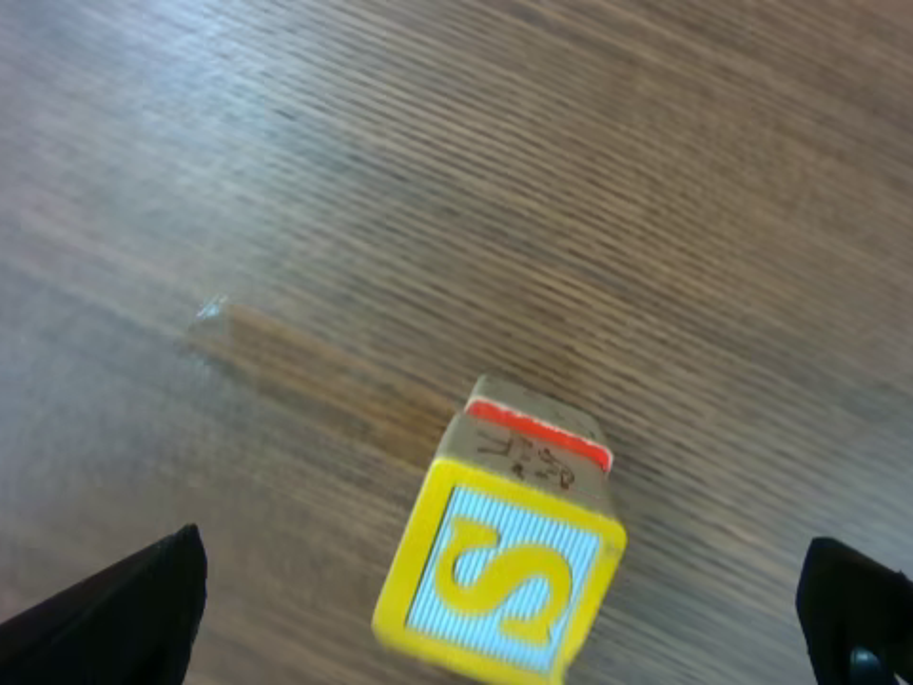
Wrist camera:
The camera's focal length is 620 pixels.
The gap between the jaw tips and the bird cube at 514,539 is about 1.1 cm.
